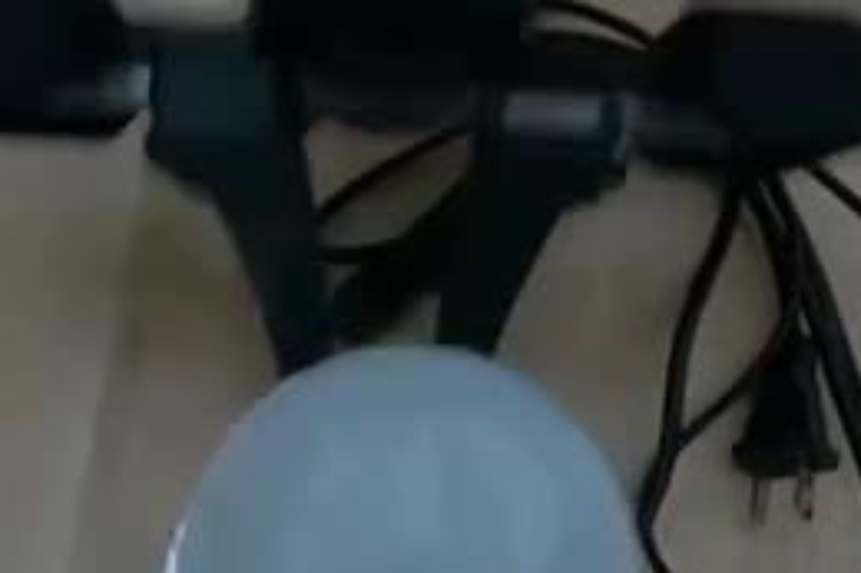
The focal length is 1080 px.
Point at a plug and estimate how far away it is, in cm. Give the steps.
Position in the image: (786, 452)
Edge pixels: (739, 440), (823, 421)
Span in the image = sqrt((823 - 739)^2 + (440 - 421)^2) = 86 px
Actual span: about 2.3 cm
Distance = focal length * actual span / span in the image = 1080 * 2.3 / 86 = 28.9 cm
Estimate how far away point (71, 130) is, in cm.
20.6
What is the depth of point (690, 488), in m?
0.292
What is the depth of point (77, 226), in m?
0.278
